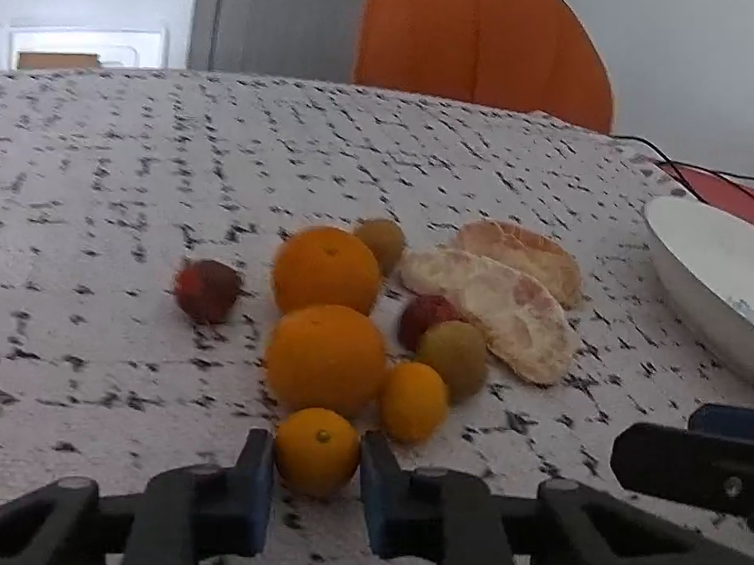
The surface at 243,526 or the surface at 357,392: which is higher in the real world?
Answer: The surface at 243,526.
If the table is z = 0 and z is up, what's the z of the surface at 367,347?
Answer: ~2.5 cm.
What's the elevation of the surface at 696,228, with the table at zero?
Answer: ~2.6 cm.
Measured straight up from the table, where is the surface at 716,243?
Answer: ~2.2 cm.
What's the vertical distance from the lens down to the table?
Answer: ~14.0 cm.
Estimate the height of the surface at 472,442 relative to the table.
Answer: ~0.0 cm.
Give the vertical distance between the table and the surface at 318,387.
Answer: ~1.7 cm.
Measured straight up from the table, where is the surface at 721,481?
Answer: ~6.2 cm.
